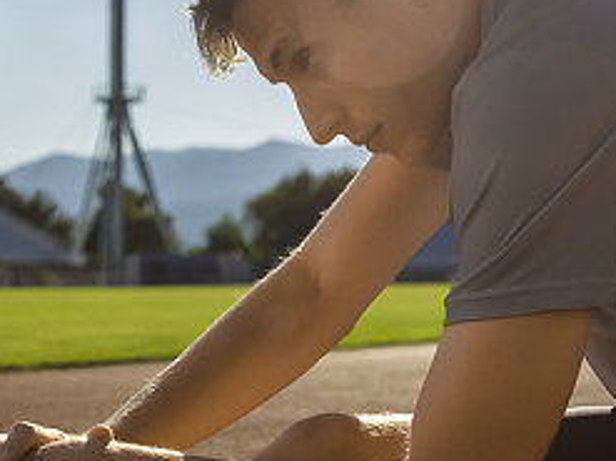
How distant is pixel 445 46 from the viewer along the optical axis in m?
1.69

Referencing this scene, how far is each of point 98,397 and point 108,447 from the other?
5055 mm

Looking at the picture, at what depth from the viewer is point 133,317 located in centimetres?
1708

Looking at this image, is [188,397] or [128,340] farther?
[128,340]

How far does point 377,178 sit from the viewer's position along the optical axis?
2.20 m

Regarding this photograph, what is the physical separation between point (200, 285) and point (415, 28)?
42069mm

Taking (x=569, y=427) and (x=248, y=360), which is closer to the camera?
(x=569, y=427)

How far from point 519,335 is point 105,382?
6.25m

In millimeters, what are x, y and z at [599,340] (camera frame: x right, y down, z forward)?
(407, 153, 1732)

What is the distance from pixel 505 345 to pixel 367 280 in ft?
2.99

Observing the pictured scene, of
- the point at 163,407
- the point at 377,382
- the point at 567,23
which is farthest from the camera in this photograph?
the point at 377,382

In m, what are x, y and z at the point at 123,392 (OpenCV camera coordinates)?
(-1.00, 0.88, 6.76)

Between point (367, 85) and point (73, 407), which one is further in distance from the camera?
point (73, 407)

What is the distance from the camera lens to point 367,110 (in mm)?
1742

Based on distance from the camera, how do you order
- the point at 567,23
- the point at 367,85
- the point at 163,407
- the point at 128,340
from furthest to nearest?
the point at 128,340
the point at 163,407
the point at 367,85
the point at 567,23

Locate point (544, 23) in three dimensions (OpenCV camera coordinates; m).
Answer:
(0.28, -0.24, 1.46)

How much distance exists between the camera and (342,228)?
7.40 ft

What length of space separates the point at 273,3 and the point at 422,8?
0.67 feet

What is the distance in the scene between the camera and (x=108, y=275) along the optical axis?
46.6 meters

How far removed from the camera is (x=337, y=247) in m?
2.26

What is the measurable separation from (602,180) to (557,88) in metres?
0.12

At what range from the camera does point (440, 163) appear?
1983 mm

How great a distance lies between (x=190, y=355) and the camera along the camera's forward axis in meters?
2.17
